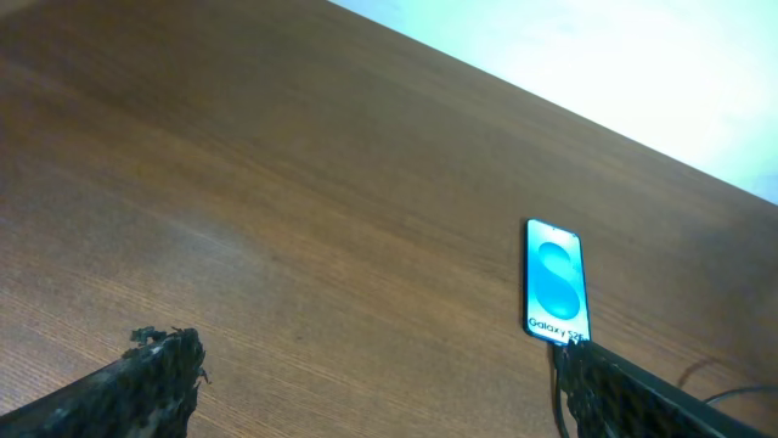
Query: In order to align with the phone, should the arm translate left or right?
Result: right
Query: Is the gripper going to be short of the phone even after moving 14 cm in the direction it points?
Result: yes
